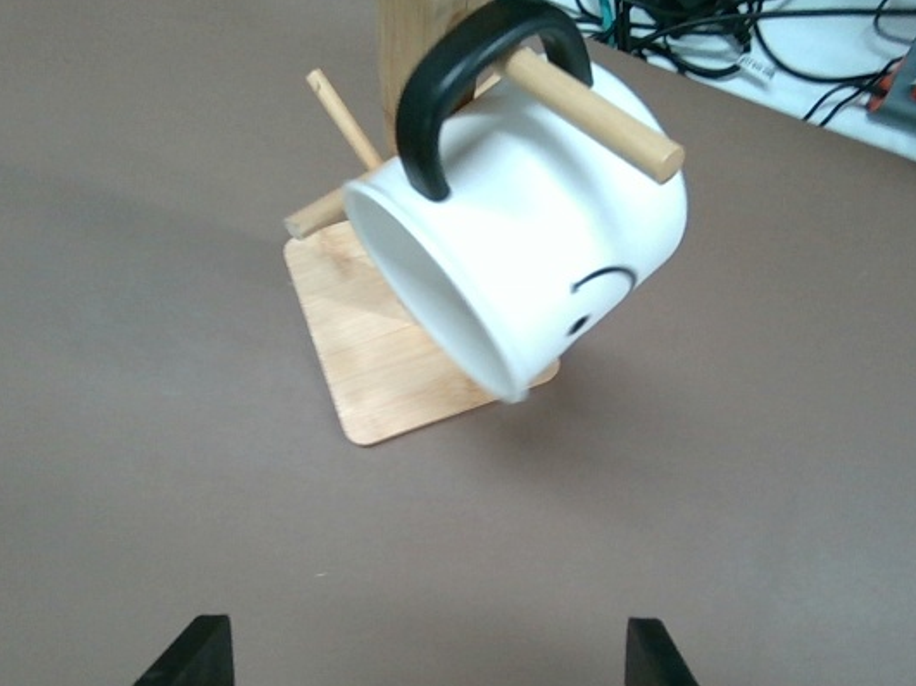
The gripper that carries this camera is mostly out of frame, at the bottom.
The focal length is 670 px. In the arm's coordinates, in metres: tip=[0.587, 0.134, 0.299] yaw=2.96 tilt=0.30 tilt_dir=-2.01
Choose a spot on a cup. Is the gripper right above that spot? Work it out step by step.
Cup: pixel (506, 226)
Where the gripper would land: (424, 582)
Gap right in the picture ≈ 0.024 m
Gap up in the picture ≈ 0.118 m
Picture right, in the arm's axes = (cos(yaw), sin(yaw)) = (cos(2.96), sin(2.96)) = (-0.984, 0.181)
Picture up, in the arm's axes = (-sin(yaw), cos(yaw)) = (-0.181, -0.984)
Move = gap right × picture right + gap up × picture up = 0.024 × (-0.984, 0.181) + 0.118 × (-0.181, -0.984) = (-0.045, -0.112) m
Target = tip + move = (0.587, 0.134) + (-0.045, -0.112) = (0.542, 0.022) m
Distance to move = √((-0.045)² + (-0.112)²) = 0.121 m
Lined up (within 0.02 m)? 0.121 ≥ 0.02, so no
